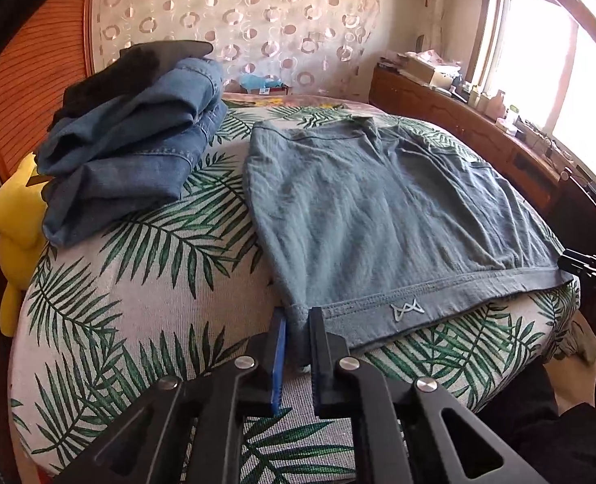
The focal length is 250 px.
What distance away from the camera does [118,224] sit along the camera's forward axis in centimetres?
17.3

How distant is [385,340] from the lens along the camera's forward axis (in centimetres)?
13.0

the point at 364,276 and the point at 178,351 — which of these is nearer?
the point at 178,351

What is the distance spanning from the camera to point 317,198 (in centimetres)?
20.4

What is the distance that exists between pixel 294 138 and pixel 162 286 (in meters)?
0.23

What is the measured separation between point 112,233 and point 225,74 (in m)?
1.99

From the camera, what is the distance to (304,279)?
0.480ft

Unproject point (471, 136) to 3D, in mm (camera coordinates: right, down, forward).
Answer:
(1029, -649, 1137)

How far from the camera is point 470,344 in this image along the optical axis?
0.13 m

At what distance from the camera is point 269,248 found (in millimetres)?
155

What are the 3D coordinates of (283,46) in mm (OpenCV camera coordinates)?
(-115, -1555, 1542)

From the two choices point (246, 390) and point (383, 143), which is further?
point (383, 143)

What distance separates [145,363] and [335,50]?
2258mm

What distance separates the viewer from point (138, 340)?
113 millimetres

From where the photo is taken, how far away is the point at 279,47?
1541mm

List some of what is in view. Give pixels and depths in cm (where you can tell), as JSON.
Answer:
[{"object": "wooden sideboard", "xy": [489, 136], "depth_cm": 101.4}, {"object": "yellow soft toy", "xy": [14, 225]}, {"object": "palm-leaf cover", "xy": [152, 274], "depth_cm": 14.5}]
